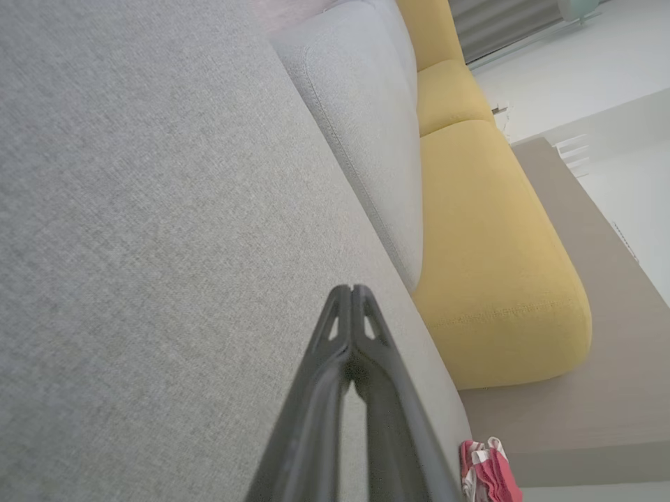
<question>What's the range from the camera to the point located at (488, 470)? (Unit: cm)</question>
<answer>I'd estimate 46.3 centimeters.</answer>
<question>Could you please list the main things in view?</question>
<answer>Sofa, cushions, gripper, wall, red and white cloth-like item</answer>
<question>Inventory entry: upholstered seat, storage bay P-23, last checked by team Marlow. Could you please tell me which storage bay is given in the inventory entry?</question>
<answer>The storage bay given is P-23.</answer>
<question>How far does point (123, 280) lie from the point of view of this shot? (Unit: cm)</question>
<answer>That's 14.4 centimeters.</answer>
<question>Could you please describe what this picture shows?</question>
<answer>A tilted close-up view shows a dark gripper in front of a grey upholstered surface, with yellow and grey cushions and pale walls beyond.</answer>
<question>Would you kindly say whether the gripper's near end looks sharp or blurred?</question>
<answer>Blurred</answer>
